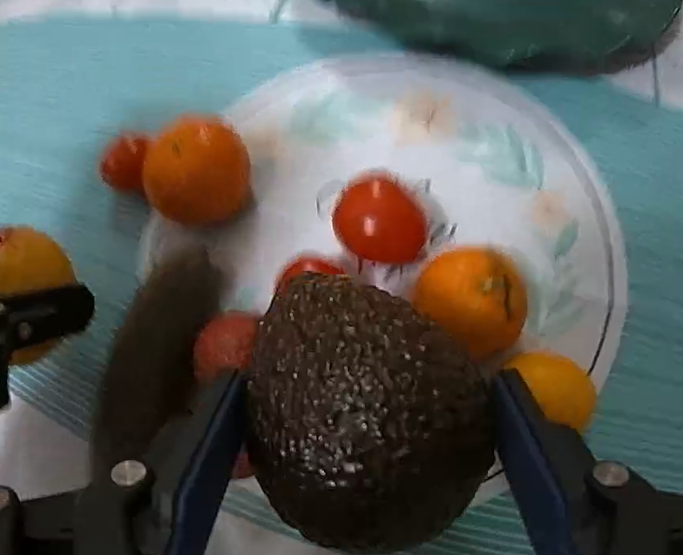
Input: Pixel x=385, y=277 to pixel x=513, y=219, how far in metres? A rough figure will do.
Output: 0.06 m
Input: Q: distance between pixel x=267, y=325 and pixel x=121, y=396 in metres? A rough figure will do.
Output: 0.07 m
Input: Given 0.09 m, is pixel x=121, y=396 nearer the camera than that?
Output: No
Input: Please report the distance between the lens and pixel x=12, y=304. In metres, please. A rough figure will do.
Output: 0.13 m
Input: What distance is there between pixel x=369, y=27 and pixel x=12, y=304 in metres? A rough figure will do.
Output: 0.21 m
